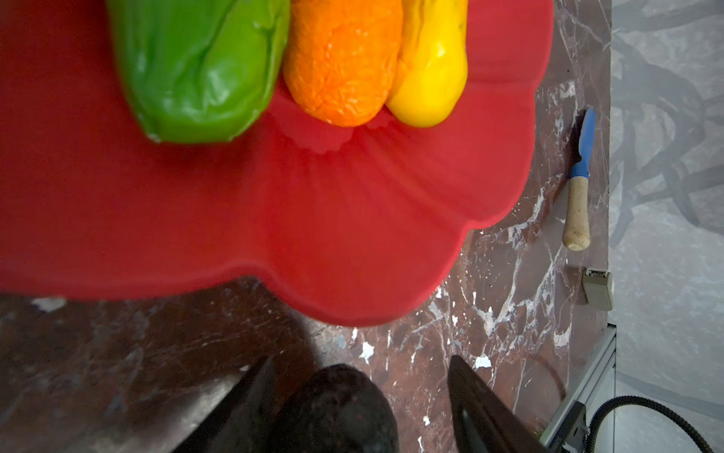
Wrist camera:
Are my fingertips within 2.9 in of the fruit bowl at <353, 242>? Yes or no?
yes
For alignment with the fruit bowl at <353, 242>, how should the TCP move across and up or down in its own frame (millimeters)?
left 2 mm / up 39 mm
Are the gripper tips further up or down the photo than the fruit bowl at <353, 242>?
down
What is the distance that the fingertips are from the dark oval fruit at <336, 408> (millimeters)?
16 mm
